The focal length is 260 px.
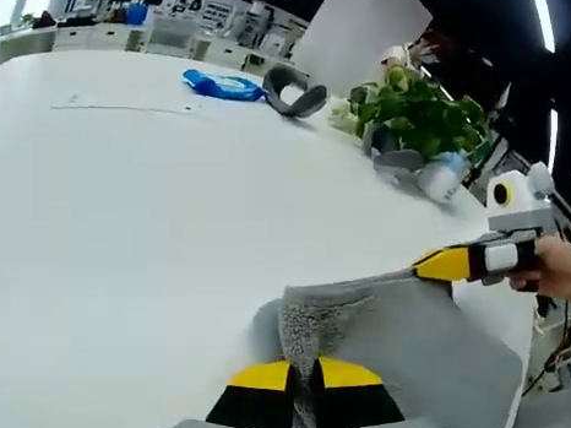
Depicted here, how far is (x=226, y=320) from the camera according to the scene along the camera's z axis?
0.140 meters

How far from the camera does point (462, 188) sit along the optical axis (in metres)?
1.240

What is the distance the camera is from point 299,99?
1.709 feet

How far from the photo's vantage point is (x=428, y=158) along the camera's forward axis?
52.6 centimetres

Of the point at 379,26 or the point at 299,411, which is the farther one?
the point at 379,26

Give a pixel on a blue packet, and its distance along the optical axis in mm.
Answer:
[223,85], 495 mm

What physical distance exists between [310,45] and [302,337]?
3844 millimetres

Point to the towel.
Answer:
(446, 355)

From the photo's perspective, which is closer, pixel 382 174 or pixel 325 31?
pixel 382 174

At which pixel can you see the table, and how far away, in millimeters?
(115, 238), 150 millimeters

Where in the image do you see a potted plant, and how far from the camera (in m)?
(419, 113), 0.530 m

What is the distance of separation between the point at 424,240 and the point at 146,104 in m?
0.485

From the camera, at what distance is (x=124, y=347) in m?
0.101

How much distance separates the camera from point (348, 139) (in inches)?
25.86

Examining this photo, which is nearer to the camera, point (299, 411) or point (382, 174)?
point (299, 411)

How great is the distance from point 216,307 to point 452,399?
18.8cm

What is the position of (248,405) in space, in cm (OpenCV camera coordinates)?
(-1.4, 6.0, 6.5)

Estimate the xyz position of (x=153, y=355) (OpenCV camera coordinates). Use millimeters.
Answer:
(-70, 69, 105)

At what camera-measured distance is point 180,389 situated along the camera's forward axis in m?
0.097

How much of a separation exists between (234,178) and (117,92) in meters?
0.301

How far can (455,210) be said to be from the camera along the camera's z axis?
2.192 ft
